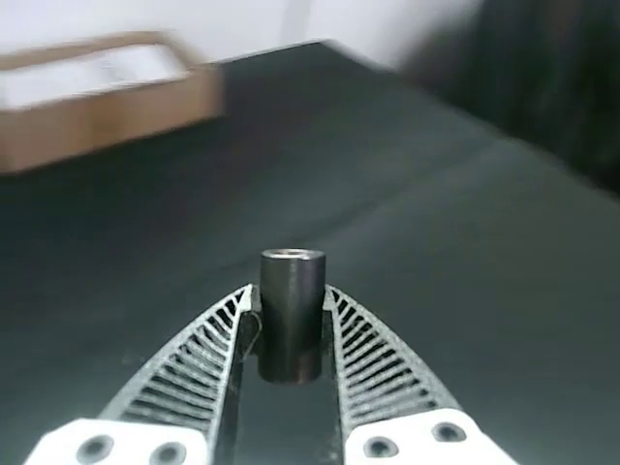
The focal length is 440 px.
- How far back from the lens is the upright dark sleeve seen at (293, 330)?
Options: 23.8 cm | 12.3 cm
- 12.3 cm
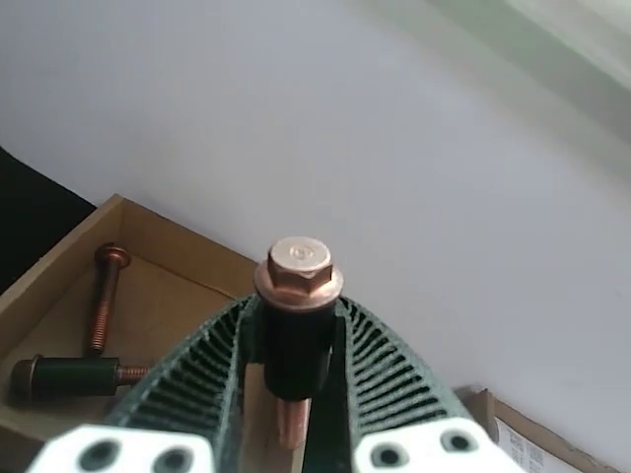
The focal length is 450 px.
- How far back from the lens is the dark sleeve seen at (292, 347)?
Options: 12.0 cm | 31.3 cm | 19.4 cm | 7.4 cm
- 12.0 cm
